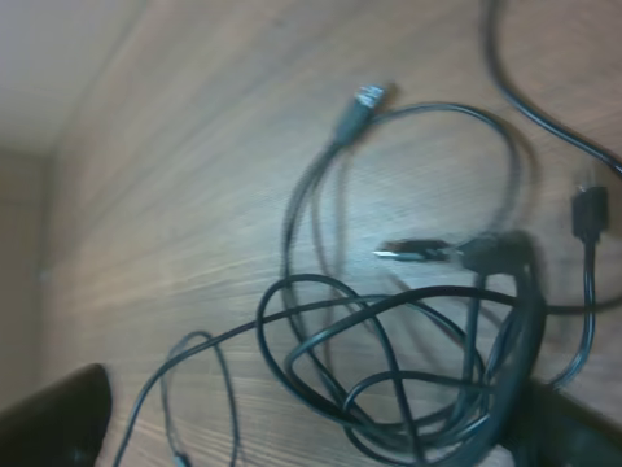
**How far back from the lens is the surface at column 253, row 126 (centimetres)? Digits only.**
34.3

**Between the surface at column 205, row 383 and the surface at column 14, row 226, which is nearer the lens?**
surface at column 205, row 383

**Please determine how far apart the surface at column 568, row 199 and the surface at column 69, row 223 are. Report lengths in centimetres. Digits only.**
77.8

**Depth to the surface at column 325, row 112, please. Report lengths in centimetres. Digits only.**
28.2

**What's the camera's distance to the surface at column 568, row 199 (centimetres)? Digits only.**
17.3

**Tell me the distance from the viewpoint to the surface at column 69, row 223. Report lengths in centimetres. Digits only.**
73.8

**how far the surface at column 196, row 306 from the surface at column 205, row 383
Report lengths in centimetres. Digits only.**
6.9

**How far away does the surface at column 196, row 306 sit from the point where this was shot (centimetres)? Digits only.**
39.0

